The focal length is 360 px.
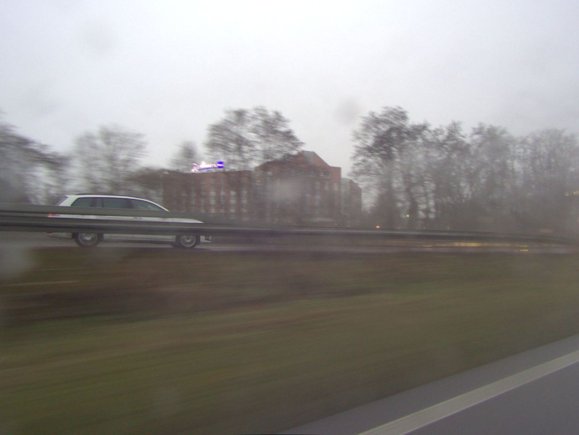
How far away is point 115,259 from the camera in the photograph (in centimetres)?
707

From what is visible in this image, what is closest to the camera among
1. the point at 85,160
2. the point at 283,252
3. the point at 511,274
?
the point at 283,252

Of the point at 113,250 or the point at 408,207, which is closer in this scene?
the point at 113,250

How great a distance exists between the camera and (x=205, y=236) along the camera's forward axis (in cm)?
845

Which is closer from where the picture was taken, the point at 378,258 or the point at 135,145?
the point at 378,258

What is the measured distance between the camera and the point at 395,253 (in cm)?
1092

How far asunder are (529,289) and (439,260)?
305 centimetres

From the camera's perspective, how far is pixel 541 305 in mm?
6599

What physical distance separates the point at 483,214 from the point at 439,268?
435 centimetres

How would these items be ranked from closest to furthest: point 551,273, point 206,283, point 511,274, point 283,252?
point 206,283, point 283,252, point 511,274, point 551,273

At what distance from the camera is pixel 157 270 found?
7060 millimetres

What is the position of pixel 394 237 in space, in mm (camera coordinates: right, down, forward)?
(3372, 616, 11592)

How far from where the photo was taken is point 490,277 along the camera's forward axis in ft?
34.9

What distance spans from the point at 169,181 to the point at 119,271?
101 feet

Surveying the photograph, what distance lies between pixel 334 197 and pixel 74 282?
54.9 metres

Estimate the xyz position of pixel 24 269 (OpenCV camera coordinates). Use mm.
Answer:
(-4644, 867, 6109)

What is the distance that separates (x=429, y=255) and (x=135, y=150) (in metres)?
40.8

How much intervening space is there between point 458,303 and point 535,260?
8.71 meters

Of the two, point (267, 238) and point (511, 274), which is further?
point (511, 274)

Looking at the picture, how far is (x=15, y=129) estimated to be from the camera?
33638 mm

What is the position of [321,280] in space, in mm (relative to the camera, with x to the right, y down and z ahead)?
(759, 1413, 8413)

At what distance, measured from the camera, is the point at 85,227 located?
7616 millimetres

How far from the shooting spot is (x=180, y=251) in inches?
315
